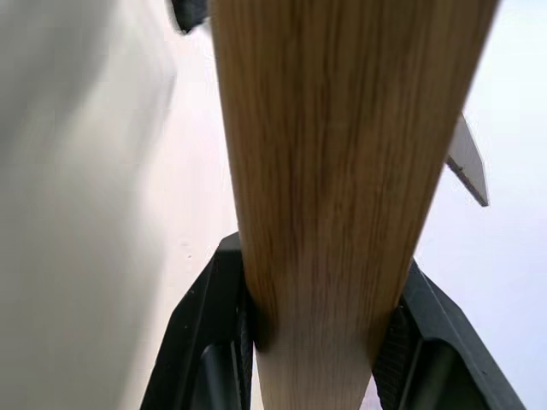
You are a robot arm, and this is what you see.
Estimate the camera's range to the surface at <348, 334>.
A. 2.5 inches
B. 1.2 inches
A
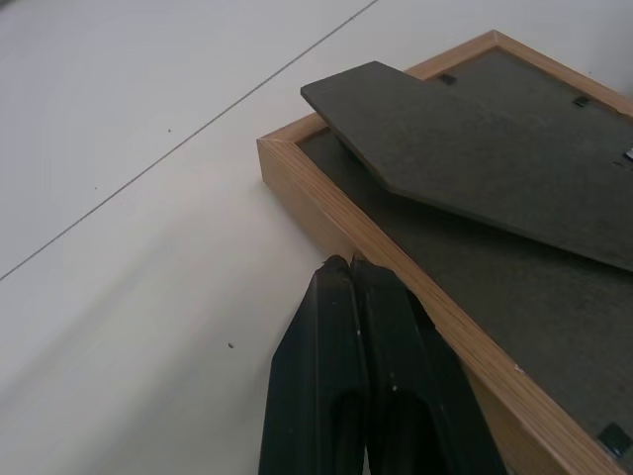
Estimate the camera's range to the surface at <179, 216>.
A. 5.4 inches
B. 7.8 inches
A
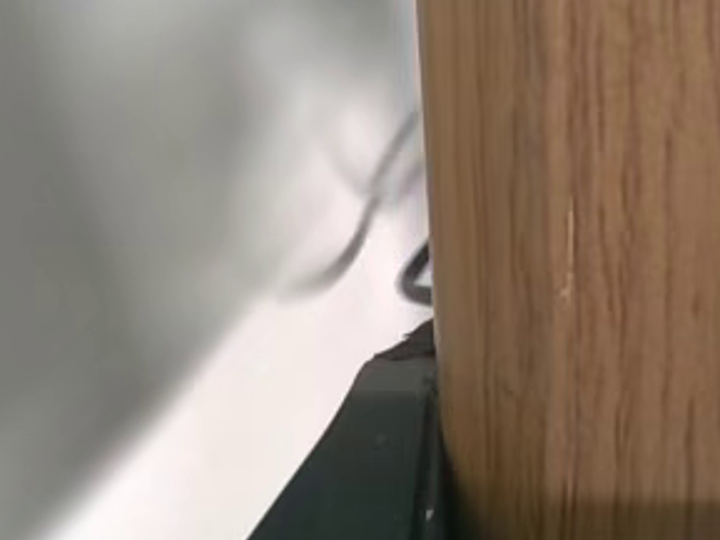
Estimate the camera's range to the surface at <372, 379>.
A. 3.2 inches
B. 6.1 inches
A
